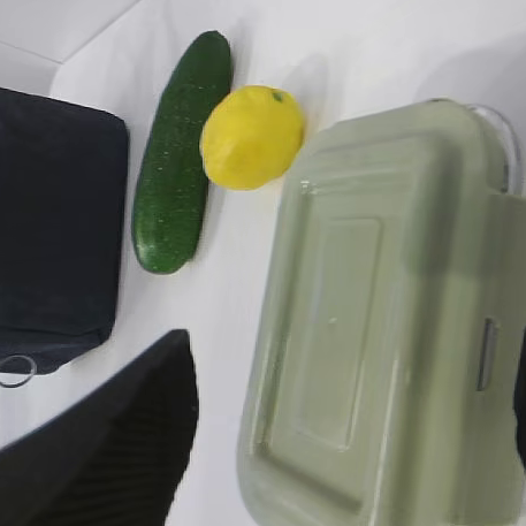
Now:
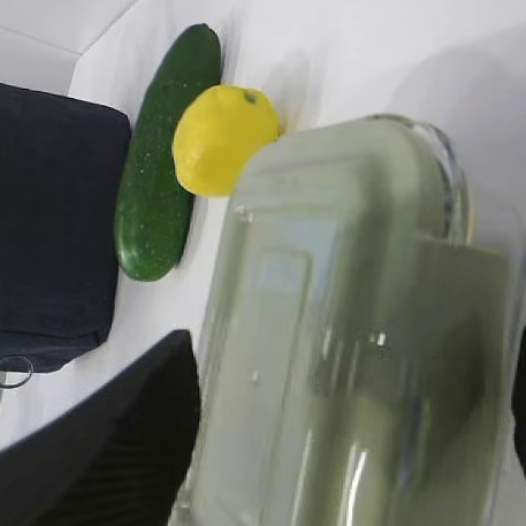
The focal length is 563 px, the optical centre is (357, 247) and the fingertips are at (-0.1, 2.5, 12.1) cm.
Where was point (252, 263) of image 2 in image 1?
[320, 230]
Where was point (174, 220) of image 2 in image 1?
[190, 215]
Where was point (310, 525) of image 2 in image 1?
[403, 430]
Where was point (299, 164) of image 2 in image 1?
[367, 143]
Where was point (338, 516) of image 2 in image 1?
[428, 424]
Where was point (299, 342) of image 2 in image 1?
[377, 288]
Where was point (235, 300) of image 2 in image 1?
[304, 265]
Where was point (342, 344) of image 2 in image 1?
[423, 283]
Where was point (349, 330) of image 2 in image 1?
[429, 271]
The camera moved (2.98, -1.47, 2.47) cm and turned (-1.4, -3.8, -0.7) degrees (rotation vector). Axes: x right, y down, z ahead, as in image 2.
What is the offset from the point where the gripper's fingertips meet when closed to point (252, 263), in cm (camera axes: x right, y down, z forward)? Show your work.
Match in image 1: (320, 230)
Lens distortion: small
With the camera's turn undone = (320, 230) rotated by (1.4, 3.8, 0.7) degrees = (358, 216)
Disparity in x = 358 − 252 = 106 px
Pixels from centre = 358 − 357 = 1 px
Depth = (focal length × move right − pixels from centre × move ahead) / disparity = (563 × 2.98 − 1 × 2.47) / 106 = (1677.74 − 2.47) / 106 = 1675.27 / 106 = 15.8 cm
Right of the camera = (x − centre x) × depth / focal length = (252 − 357) × 15.8 / 563 = -2.9 cm
Down from the camera = (y − centre y) × depth / focal length = (263 − 247) × 15.8 / 563 = 0.4 cm
From the fingertips = (right, down, depth) − fingertips = (-2.9, 0.4, 15.8) − (-0.1, 2.5, 12.1) = (-2.8, -2.1, 3.7) cm
Would closing now pinch that exact spot? no
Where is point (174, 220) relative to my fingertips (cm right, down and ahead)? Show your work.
Match in image 1: (190, 215)
Lens distortion: small
With the camera's turn undone = (190, 215) rotated by (1.4, 3.8, 0.7) degrees = (230, 200)
Disparity in x = 230 − 174 = 56 px
Pixels from centre = 230 − 357 = -127 px
Depth = (focal length × move right − pixels from centre × move ahead) / disparity = (563 × 2.98 − (-127) × 2.47) / 56 = (1677.74 − (-313.69)) / 56 = 1991.43 / 56 = 35.6 cm
Right of the camera = (x − centre x) × depth / focal length = (174 − 357) × 35.6 / 563 = -11.6 cm
Down from the camera = (y − centre y) × depth / focal length = (220 − 247) × 35.6 / 563 = -1.7 cm
From the fingertips = (right, down, depth) − fingertips = (-11.6, -1.7, 35.6) − (-0.1, 2.5, 12.1) = (-11.5, -4.2, 23.5) cm
Would closing now pinch that exact spot? no
